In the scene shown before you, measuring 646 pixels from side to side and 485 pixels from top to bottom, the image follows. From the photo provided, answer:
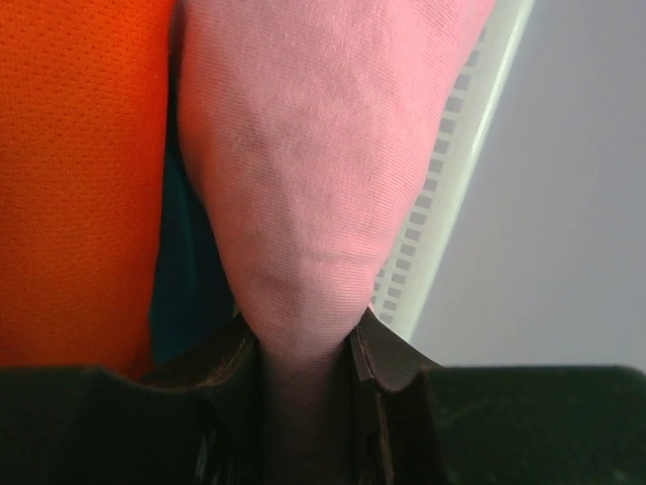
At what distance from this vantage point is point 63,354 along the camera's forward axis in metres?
0.097

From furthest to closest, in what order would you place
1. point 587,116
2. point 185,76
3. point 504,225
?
point 504,225 > point 587,116 > point 185,76

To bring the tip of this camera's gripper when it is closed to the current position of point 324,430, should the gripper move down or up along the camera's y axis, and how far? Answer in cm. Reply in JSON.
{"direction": "down", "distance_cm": 3.0}

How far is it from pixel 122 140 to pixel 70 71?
1.6 cm

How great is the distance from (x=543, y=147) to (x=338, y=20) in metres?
0.145

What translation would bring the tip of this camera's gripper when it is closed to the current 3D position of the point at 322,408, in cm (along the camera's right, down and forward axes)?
(0.5, 2.3, -4.6)

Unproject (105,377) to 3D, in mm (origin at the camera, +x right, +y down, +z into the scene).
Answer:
(-21, 13, 37)

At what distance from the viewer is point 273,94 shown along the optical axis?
0.080 metres

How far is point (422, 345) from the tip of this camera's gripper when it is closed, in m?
0.141

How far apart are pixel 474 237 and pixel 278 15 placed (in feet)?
0.563

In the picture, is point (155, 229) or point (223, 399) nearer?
point (223, 399)

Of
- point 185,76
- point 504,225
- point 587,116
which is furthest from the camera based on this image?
point 504,225

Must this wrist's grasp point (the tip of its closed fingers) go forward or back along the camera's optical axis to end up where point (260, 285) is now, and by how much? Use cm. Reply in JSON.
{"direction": "back", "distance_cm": 5.5}

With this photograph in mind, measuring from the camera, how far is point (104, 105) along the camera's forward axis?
0.081 meters

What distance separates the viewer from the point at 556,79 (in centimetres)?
16.9

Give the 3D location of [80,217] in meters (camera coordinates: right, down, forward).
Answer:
(-0.054, -0.006, 0.086)

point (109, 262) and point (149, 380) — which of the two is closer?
point (149, 380)

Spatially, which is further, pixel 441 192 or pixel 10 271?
pixel 441 192

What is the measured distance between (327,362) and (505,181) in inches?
5.73

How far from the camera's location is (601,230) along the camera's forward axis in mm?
192

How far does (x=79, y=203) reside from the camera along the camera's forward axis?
8.5cm

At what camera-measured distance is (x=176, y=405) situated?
47mm

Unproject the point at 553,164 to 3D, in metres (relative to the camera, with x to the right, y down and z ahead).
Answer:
(0.107, -0.038, 0.185)

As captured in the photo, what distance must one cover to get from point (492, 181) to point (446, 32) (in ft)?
0.408

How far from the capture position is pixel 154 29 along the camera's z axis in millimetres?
81

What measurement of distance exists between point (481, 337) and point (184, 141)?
21.1cm

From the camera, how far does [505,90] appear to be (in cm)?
18.2
